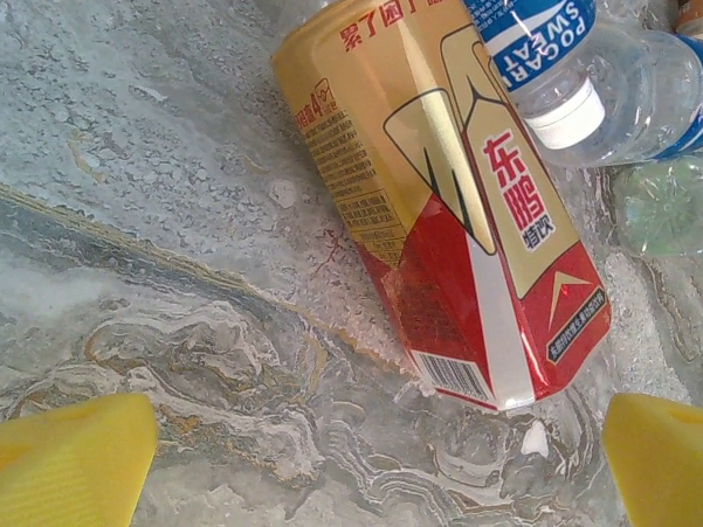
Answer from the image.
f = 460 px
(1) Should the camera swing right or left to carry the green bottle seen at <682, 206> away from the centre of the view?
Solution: left
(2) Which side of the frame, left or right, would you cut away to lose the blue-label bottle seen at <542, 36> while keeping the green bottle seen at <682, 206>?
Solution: left
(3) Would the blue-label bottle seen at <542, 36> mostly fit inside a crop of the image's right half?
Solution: yes
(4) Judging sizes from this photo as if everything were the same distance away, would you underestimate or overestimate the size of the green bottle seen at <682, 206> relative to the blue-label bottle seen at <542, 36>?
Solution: underestimate
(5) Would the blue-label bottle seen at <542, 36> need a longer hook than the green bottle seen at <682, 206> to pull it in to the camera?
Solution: no
